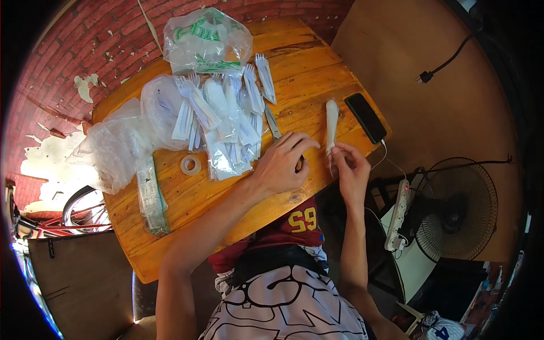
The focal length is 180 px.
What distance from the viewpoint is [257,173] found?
0.35 metres

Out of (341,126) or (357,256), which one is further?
(341,126)

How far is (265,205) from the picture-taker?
0.37 meters

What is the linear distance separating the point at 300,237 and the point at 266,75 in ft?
1.56

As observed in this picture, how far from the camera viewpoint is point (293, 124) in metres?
0.41

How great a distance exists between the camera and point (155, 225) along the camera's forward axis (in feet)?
1.05

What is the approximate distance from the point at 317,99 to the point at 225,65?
0.27m

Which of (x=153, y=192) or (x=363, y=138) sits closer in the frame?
(x=153, y=192)

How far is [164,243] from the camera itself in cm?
31.7

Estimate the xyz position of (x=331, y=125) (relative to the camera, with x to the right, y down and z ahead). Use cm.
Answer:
(14.6, -10.6, 38.4)

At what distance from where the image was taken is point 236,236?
1.155 ft

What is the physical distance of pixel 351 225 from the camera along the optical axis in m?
0.34

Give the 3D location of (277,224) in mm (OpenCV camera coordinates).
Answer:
(25, 170, 536)

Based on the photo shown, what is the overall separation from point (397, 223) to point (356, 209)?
0.40 metres

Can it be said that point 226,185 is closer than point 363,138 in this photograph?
Yes

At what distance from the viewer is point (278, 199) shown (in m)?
0.38

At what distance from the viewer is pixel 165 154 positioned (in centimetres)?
35.9

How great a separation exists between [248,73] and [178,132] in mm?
229

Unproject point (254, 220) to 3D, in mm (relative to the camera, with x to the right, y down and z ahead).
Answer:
(-33, 108, 364)

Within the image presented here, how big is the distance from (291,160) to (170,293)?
1.086 ft

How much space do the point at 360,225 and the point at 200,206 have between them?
351 mm
